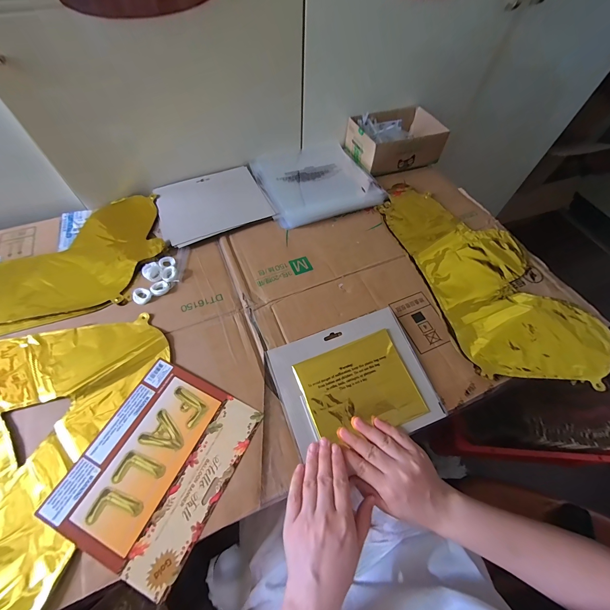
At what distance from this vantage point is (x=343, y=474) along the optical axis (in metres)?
0.320

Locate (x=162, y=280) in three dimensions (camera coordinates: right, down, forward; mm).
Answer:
(-230, -40, 455)

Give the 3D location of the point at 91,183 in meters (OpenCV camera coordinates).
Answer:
(-0.406, -0.231, 0.536)

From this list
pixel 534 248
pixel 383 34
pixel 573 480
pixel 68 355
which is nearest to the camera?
pixel 68 355

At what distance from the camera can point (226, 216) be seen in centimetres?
53.9

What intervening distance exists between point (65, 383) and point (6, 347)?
0.113 m

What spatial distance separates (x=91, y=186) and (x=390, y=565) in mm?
785

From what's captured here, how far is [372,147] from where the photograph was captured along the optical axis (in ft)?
1.895

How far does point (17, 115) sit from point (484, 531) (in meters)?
0.840

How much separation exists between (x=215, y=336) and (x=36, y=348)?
9.60 inches

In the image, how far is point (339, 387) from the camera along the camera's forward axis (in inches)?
14.81

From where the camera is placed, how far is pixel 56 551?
28.3 centimetres

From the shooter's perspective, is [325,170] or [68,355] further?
[325,170]

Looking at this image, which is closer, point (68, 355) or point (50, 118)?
point (68, 355)

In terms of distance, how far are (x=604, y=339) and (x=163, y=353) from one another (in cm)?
66.7

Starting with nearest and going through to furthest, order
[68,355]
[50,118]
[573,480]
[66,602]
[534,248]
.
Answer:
1. [66,602]
2. [68,355]
3. [50,118]
4. [573,480]
5. [534,248]

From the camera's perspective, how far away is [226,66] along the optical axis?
2.041ft

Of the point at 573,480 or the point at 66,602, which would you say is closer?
the point at 66,602

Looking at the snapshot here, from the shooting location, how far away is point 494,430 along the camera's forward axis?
65.4 cm

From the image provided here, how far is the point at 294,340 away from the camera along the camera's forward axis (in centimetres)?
41.3

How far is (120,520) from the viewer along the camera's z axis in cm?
29.8

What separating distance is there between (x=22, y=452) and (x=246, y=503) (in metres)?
0.270

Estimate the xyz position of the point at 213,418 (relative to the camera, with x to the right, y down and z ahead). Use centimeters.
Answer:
(-11.5, 14.3, 35.3)
